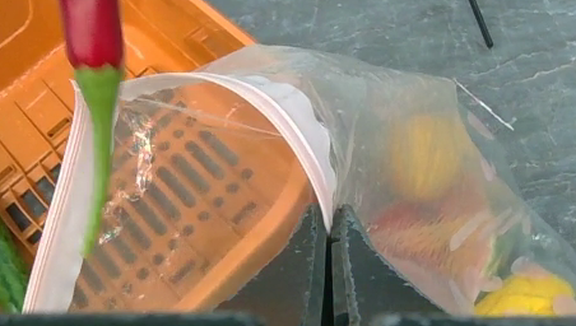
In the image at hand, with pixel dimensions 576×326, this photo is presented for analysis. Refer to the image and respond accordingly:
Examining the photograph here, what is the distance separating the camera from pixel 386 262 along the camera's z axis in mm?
100

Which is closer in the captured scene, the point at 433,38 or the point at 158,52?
the point at 433,38

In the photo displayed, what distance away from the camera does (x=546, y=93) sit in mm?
437

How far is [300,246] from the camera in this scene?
11.1cm

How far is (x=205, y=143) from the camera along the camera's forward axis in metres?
0.228

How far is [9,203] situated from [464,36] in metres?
0.423

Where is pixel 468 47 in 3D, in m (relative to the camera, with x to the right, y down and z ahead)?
(0.160, -0.102, 0.474)

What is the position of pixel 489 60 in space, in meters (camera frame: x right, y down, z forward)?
(0.176, -0.089, 0.463)

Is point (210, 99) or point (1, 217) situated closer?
point (210, 99)

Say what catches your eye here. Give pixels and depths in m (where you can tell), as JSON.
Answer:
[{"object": "zip-top bag", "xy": [436, 144]}, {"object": "zipper", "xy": [288, 120], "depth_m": 0.143}]

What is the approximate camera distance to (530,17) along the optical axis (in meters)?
0.472

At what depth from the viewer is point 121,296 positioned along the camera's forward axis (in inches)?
9.12

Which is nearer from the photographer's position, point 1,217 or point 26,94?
point 1,217

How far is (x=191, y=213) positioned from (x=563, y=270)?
26.4cm

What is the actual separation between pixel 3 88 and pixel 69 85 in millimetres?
67

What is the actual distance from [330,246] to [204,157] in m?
0.127

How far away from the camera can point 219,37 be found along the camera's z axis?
349mm

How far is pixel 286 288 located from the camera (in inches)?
3.51
